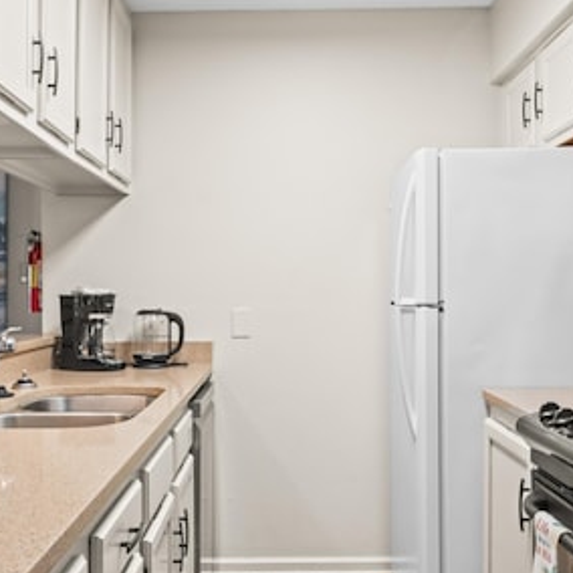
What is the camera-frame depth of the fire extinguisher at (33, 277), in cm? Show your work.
Edges: (34, 230), (34, 314)
Physical size parallel to the image plane ≈ 36.1 cm
Apparent size = 314 − 230 = 84 px
Focal length ≈ 770 px
Depth = focal length × physical size ÷ apparent size = 770 × 36.1 ÷ 84 = 330.9 cm
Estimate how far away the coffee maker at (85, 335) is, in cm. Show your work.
Edges: (88, 290), (88, 371)
Physical size parallel to the image plane ≈ 30.9 cm
Apparent size = 371 − 290 = 81 px
Depth = focal length × physical size ÷ apparent size = 770 × 30.9 ÷ 81 = 293.7 cm
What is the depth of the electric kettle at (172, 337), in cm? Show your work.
Edges: (157, 308), (157, 368)
Physical size parallel to the image plane ≈ 25.4 cm
Apparent size = 368 − 308 = 60 px
Depth = focal length × physical size ÷ apparent size = 770 × 25.4 ÷ 60 = 326.0 cm
